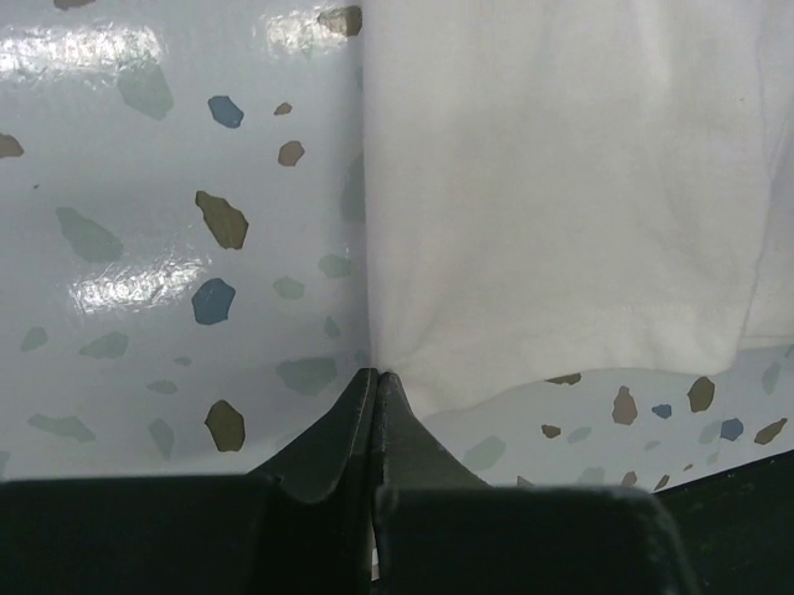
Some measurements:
L/R of the white cloth at (568, 160) w.r.t. gripper: Right
remaining end effector advance to the white cloth at (568, 160): 6.7 centimeters
